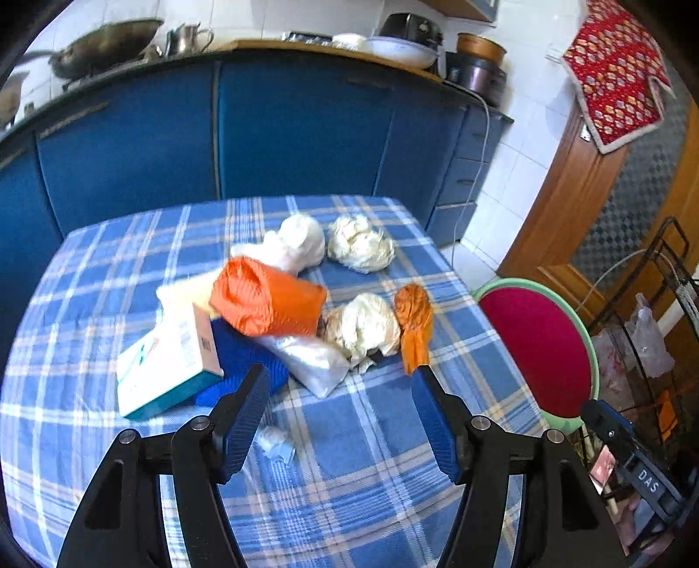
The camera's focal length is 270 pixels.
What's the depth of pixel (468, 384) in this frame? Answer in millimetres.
188 millimetres.
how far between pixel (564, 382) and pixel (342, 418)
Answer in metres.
0.422 metres.
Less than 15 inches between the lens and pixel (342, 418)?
Yes.
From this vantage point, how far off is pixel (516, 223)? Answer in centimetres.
104.8 centimetres.
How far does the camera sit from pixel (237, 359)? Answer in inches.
5.8 inches.
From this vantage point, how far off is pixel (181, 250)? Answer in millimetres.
247 millimetres.
